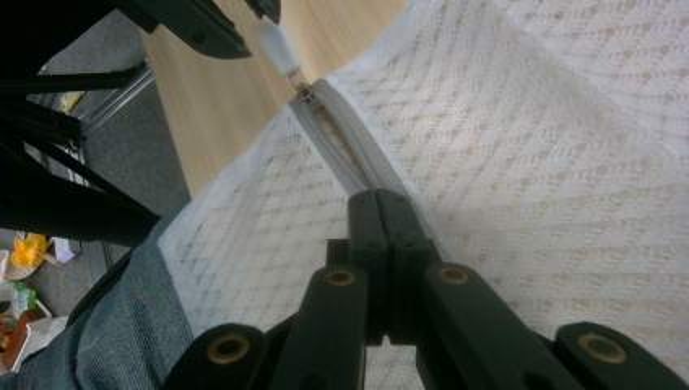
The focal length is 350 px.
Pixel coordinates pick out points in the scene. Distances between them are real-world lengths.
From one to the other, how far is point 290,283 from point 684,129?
11.8cm

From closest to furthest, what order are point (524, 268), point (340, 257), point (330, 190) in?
1. point (340, 257)
2. point (524, 268)
3. point (330, 190)

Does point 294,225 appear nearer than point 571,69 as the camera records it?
No

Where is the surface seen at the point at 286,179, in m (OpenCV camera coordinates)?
(-0.021, -0.005, 0.127)

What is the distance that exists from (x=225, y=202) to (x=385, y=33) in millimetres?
87

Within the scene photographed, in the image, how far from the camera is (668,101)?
90 millimetres

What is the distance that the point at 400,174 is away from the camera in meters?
0.112

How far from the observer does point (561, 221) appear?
0.312 feet

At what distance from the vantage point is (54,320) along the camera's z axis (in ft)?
3.660

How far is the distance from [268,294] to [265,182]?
40mm

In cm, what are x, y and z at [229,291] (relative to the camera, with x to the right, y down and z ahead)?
(-4.2, 3.5, 12.9)

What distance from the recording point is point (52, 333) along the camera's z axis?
3.590ft

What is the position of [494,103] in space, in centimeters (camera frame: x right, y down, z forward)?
(4.5, -2.8, 10.6)

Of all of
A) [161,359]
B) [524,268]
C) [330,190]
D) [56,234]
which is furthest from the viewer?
[56,234]

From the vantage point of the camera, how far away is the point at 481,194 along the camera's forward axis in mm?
104

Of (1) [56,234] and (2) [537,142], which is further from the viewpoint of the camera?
(1) [56,234]

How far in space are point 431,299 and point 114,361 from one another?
0.209m

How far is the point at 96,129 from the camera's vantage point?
3.970 ft

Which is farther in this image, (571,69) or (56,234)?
(56,234)

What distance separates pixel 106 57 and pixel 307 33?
1461 millimetres

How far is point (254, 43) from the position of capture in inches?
5.92

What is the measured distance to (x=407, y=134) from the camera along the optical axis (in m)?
0.114
